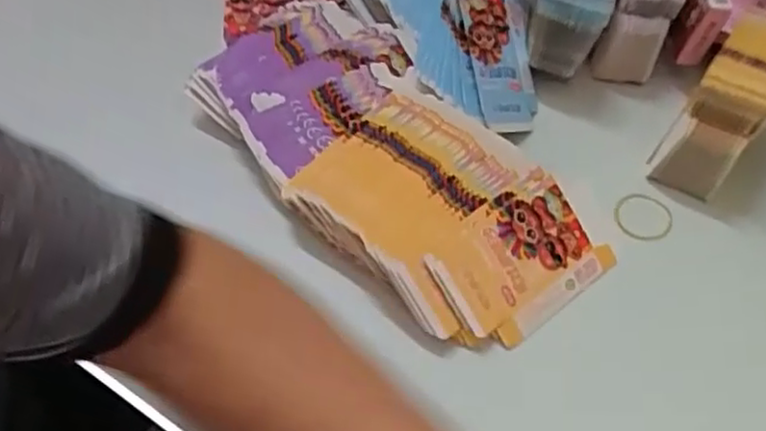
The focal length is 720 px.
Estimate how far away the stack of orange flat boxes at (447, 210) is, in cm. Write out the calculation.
Edge pixels: (315, 92), (557, 312)
Real size ≈ 23.2 cm
Apparent size = √((557 - 315)² + (312 - 92)²) = 327 px
Distance from the camera = focal length × real size / apparent size = 720 × 23.2 / 327 = 51.1 cm
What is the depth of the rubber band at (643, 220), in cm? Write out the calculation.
Edge pixels: (613, 217), (672, 217)
Real size ≈ 4.5 cm
Apparent size = 672 - 613 = 59 px
Distance from the camera = focal length × real size / apparent size = 720 × 4.5 / 59 = 54.9 cm
